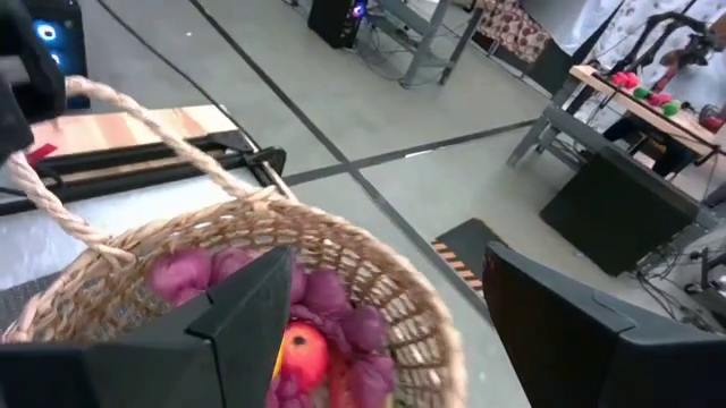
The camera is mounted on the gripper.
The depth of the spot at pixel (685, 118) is 216.7 centimeters.
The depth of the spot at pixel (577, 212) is 222.5 centimeters.
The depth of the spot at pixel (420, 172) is 229.2 centimeters.
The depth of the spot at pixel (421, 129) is 272.0 centimeters.
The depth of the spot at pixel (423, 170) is 232.9 centimeters.
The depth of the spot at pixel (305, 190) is 182.8 centimeters.
